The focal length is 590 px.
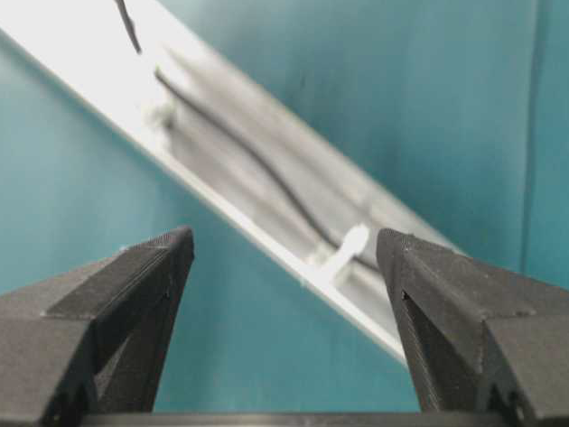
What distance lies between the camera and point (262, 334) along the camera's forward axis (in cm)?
31.4

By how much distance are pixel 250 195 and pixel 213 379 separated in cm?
9.9

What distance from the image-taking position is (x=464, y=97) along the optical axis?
350 mm

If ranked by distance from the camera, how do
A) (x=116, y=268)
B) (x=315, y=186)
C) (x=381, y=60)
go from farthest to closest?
(x=381, y=60)
(x=315, y=186)
(x=116, y=268)

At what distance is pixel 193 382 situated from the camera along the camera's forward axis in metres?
0.306

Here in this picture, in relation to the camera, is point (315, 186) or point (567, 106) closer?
point (315, 186)

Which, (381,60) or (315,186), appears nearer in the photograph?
(315,186)

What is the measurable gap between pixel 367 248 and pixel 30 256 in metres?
0.177

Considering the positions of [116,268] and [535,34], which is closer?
[116,268]

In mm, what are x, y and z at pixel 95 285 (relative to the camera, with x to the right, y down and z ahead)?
(-32, 12, 99)

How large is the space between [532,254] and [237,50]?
0.207m

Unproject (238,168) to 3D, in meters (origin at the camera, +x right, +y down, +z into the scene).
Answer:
(-0.024, -0.023, 0.305)

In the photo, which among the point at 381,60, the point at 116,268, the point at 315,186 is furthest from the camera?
the point at 381,60

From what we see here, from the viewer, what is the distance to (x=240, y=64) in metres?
0.340

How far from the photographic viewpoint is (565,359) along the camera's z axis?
0.249 feet

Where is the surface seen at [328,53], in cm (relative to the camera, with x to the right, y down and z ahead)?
(2.6, -9.4, 34.7)

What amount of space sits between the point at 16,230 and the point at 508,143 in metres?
0.281

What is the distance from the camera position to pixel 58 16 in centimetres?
31.4

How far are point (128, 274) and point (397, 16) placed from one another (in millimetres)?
296

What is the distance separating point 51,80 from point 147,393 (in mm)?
253

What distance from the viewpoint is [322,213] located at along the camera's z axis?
305 mm

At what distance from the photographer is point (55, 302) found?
90 millimetres

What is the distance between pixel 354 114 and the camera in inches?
13.45
